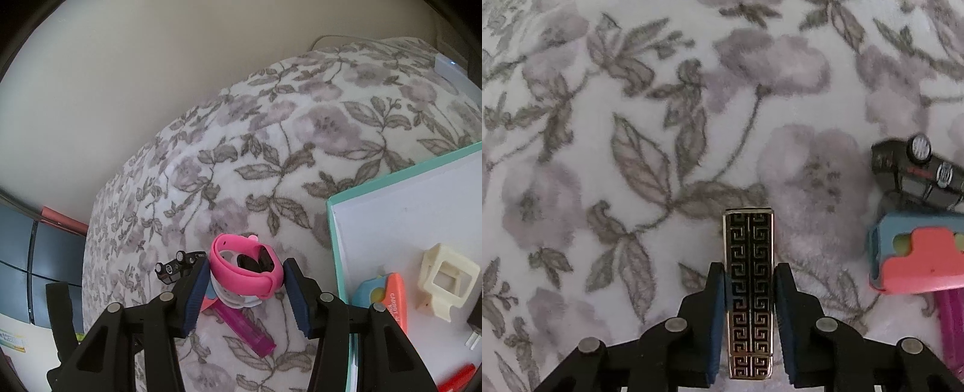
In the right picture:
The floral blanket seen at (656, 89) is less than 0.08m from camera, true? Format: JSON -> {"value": false}
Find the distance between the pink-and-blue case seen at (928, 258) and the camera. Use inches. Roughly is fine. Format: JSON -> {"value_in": 4}
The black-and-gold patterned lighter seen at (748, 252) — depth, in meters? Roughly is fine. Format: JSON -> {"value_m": 0.11}
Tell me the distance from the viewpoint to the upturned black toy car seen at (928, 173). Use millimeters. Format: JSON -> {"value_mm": 104}
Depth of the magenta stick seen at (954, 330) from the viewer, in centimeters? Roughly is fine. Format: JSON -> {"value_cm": 11}
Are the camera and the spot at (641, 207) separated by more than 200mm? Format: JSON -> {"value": false}
